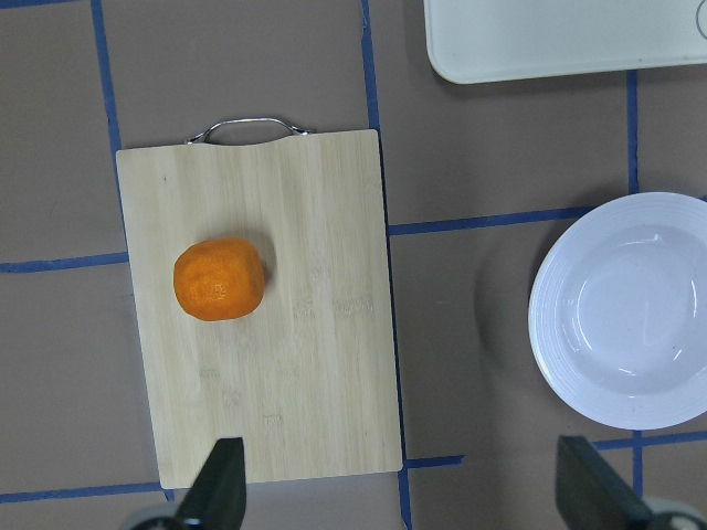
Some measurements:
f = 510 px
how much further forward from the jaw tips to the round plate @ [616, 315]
In the gripper's forward direction, the gap from the tips to the round plate @ [616, 315] measures 34.0 cm.

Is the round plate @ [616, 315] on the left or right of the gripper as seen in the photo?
To bring the tool in line with the round plate @ [616, 315], nudge it right.

